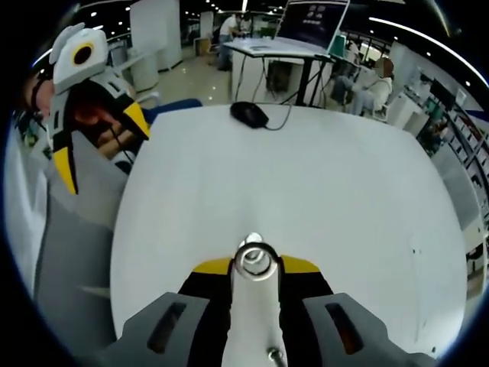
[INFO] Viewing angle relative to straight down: 35°
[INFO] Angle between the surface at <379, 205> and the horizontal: 0°
